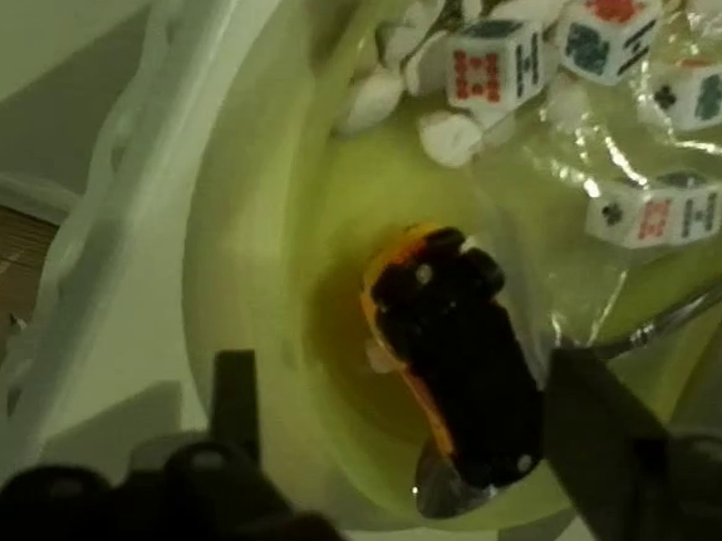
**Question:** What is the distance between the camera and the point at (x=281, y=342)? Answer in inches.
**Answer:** Roughly 8.5 in from the viewpoint.

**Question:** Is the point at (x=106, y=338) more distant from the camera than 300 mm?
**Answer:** no

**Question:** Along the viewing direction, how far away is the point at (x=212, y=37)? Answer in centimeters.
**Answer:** Roughly 18.8 cm from the viewpoint.

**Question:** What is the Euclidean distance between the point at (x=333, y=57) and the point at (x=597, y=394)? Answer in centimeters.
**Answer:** Looks like 8.9 cm.

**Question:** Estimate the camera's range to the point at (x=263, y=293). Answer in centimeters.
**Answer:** The camera is 21.0 cm from the point at (x=263, y=293).

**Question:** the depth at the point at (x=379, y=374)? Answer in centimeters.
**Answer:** Roughly 23.1 cm from the viewpoint.

